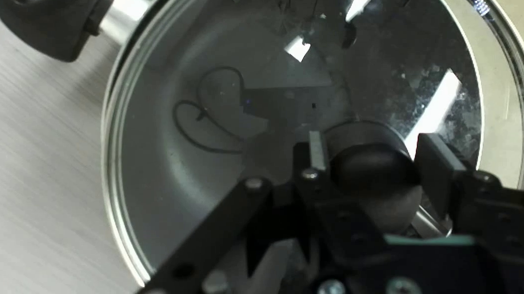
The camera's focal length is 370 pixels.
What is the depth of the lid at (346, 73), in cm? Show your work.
Physical size ≈ 23.1 cm
Endpoints: (104, 134), (516, 32)
Apparent size = √((516 − 104)² + (134 − 32)²) = 424 px
Distance from the camera = focal length × physical size ÷ apparent size = 370 × 23.1 ÷ 424 = 20.2 cm
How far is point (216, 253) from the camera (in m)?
0.09
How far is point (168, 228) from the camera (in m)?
0.20
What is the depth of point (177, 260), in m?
0.09
